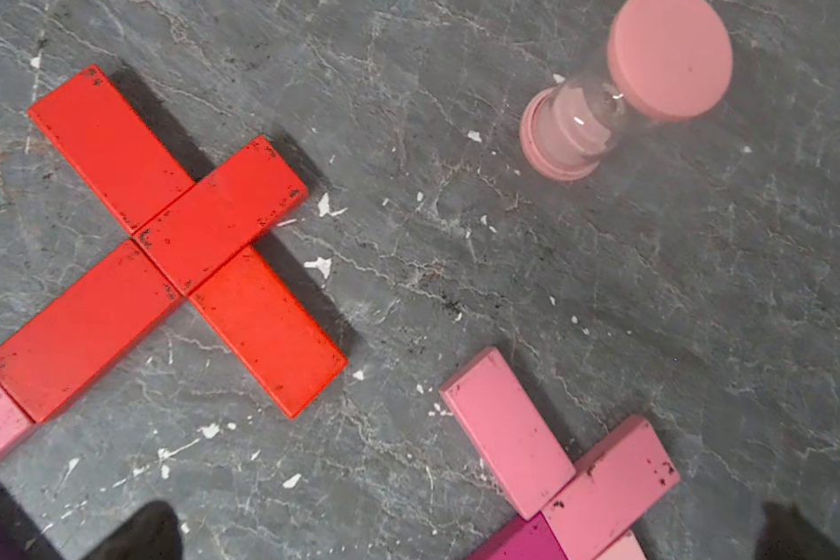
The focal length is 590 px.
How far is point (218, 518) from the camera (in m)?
0.226
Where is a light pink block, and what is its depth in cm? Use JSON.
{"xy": [494, 410], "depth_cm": 24.4}
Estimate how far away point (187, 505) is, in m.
0.225
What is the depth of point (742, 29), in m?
0.328
